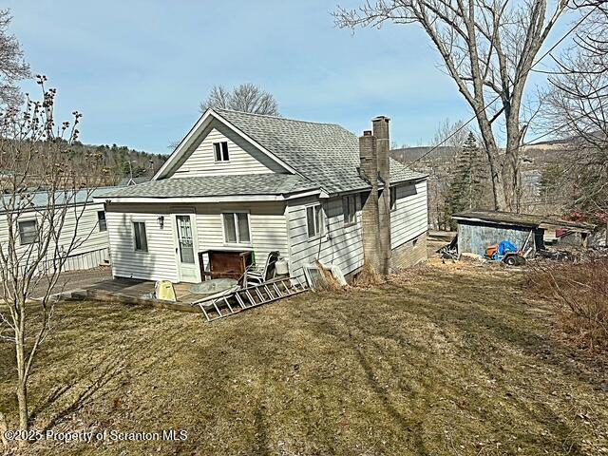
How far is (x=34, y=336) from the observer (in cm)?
832

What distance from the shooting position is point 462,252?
19.5 m

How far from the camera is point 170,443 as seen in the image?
4641 millimetres

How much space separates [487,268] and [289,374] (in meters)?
12.7

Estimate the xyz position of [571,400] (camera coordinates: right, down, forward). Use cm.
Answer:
(325, 210, 511)

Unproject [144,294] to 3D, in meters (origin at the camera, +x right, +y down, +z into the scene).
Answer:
(-4.62, 1.95, 12.20)

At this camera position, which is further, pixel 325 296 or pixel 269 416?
pixel 325 296

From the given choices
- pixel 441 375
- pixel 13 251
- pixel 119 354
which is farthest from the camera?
pixel 119 354

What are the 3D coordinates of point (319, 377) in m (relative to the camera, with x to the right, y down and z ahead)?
(0.22, 2.14, 5.99)

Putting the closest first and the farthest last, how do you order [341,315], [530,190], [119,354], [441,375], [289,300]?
[441,375] → [119,354] → [341,315] → [289,300] → [530,190]

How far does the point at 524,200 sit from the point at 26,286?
40904 millimetres

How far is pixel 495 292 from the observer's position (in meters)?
11.5

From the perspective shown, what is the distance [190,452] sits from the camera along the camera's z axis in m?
4.45

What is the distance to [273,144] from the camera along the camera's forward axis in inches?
531

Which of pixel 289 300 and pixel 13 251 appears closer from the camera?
pixel 13 251

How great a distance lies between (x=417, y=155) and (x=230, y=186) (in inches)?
1661

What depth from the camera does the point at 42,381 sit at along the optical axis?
6148 mm

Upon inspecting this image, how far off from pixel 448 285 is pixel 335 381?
8.12m

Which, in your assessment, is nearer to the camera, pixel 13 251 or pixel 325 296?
pixel 13 251

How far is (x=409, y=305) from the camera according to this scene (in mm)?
9883

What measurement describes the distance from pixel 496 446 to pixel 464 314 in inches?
188

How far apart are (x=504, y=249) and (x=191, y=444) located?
1673 cm

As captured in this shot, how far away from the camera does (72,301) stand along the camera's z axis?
1114cm
